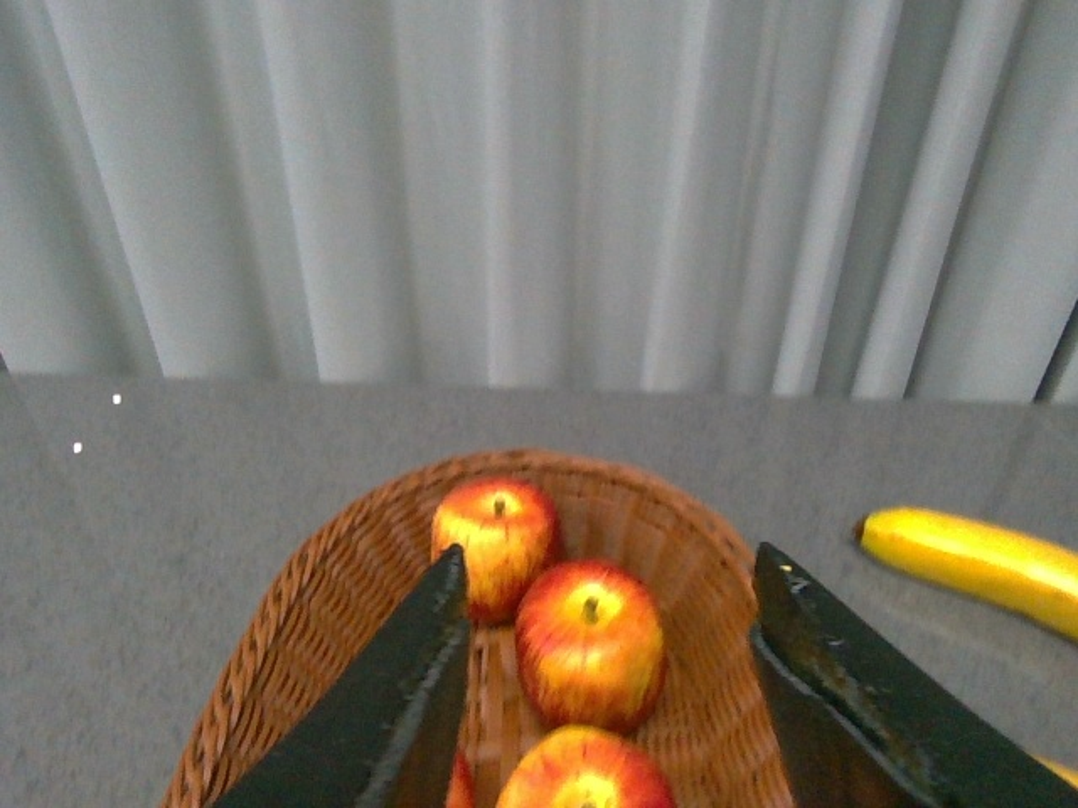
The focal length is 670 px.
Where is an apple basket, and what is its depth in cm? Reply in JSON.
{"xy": [709, 736], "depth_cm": 29.8}
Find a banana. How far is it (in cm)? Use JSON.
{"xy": [1016, 571], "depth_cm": 37.8}
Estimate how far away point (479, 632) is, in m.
0.36
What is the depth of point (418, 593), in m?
0.09
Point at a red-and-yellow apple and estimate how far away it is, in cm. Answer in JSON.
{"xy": [499, 517], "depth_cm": 34.0}
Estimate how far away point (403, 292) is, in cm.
62.0
